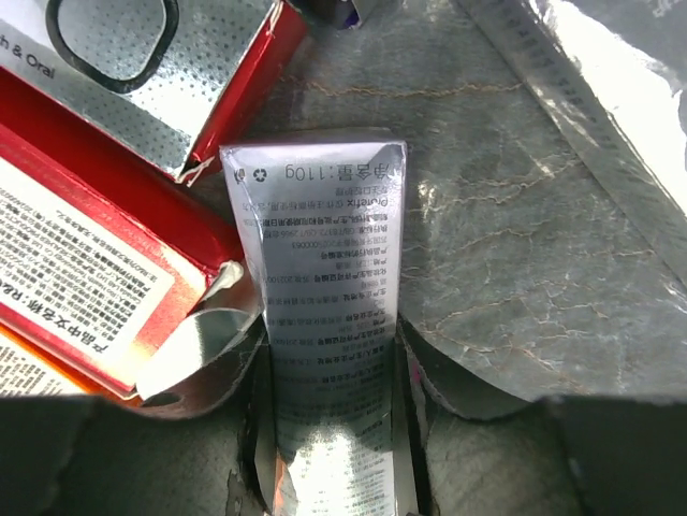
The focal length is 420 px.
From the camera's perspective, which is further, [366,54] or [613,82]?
[366,54]

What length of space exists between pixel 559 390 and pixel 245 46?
0.529 feet

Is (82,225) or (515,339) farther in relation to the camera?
(515,339)

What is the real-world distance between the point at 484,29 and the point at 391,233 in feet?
0.22

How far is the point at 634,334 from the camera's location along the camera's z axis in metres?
0.15

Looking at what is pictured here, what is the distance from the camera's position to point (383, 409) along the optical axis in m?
0.12

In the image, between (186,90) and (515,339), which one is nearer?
(186,90)

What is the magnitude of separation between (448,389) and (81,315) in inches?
3.87

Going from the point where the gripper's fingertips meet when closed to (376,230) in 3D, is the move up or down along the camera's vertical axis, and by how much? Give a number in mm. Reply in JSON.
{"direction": "up", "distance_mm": 28}

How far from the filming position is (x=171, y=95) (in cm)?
8.9

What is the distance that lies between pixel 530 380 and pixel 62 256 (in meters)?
0.16

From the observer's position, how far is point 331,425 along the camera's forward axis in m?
0.12

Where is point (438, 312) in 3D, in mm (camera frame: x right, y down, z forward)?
(35, 19, 152)

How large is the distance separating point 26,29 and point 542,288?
16.0cm

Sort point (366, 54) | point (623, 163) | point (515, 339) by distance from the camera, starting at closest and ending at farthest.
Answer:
point (623, 163)
point (366, 54)
point (515, 339)

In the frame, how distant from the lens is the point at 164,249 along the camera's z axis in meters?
0.11

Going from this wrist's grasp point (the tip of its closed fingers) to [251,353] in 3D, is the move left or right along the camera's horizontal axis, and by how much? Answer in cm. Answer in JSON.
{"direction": "left", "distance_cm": 2.0}

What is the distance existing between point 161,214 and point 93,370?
0.05m

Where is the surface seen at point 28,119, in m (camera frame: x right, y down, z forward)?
(-0.077, -0.034, 0.101)

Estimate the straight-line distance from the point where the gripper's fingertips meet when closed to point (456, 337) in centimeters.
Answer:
4.6

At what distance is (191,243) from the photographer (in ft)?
0.36

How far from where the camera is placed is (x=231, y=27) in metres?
0.09

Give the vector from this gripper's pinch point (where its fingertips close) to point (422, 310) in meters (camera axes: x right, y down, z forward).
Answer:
(0.031, -0.002, 0.003)

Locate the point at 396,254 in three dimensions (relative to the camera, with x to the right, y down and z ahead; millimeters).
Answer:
(14, -1, 108)

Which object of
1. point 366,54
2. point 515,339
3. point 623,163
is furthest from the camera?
point 515,339

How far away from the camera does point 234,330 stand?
0.12m

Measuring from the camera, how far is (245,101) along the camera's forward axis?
4.19 inches
